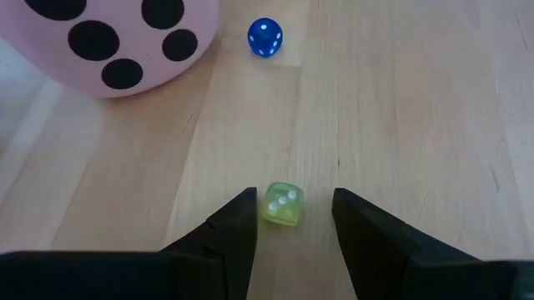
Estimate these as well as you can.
the tiny yellow-green die at 284,205, width

I'd put it at 0.015 m.

Which is the more faraway one, the tiny blue die at 266,37 or the tiny yellow-green die at 284,205?

The tiny blue die is further.

How wide is the tiny blue die at 266,37 where the fingers would close on it?

Looks like 0.018 m.

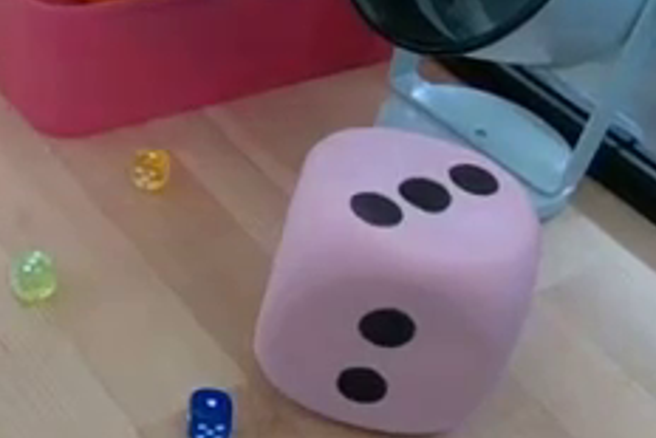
the pink die, width

I'd put it at 0.079 m.

